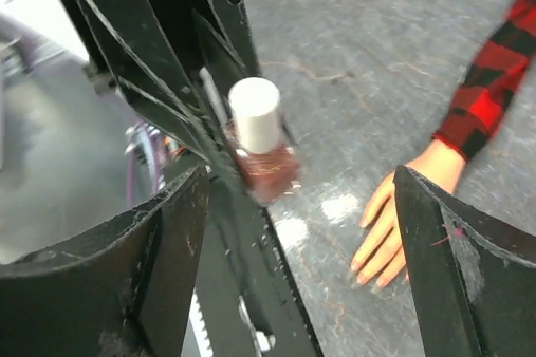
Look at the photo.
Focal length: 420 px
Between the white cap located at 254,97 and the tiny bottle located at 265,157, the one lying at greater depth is the tiny bottle.
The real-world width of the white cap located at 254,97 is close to 1.6 cm.
